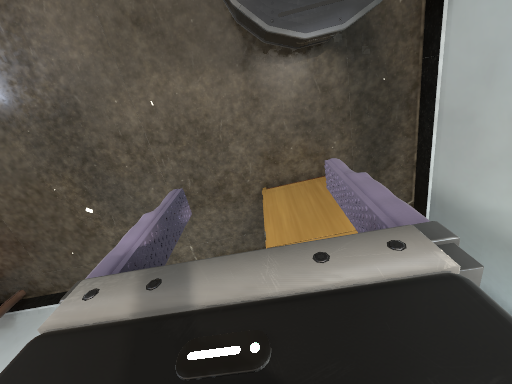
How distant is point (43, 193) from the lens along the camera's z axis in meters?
1.16

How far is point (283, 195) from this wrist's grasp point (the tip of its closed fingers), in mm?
803

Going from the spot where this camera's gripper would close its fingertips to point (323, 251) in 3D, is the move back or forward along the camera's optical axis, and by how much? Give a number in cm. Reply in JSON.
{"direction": "back", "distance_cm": 11.7}

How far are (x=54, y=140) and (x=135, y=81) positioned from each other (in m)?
0.48

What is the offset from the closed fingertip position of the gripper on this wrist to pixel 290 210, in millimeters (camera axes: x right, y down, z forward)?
(126, 70, 670)

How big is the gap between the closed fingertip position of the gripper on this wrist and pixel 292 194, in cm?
79.8

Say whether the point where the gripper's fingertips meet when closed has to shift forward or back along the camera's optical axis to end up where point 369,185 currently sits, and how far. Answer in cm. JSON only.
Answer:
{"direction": "back", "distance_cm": 6.3}

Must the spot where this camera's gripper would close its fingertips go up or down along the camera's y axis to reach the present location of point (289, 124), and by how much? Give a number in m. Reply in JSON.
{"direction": "up", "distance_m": 0.293}

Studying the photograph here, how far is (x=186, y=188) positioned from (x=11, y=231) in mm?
988

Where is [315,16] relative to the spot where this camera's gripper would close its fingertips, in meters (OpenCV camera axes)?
(0.170, -0.496, 0.483)

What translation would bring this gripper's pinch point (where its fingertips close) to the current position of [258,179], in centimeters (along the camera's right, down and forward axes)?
(1.3, -5.7, 95.0)

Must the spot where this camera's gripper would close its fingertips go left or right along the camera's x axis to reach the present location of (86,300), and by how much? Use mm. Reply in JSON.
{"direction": "left", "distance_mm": 50}

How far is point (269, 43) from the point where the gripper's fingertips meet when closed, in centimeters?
84.1

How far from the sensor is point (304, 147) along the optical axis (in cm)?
107.3

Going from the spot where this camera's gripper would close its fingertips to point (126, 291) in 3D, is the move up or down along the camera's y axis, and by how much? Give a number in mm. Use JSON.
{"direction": "down", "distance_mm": 33}

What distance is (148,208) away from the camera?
119.6 centimetres

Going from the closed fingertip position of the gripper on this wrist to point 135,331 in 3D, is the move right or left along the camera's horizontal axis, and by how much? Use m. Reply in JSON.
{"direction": "left", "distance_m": 0.028}

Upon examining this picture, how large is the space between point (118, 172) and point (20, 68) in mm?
524

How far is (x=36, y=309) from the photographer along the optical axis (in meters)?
1.35

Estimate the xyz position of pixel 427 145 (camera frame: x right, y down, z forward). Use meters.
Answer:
(0.732, -0.198, 1.004)
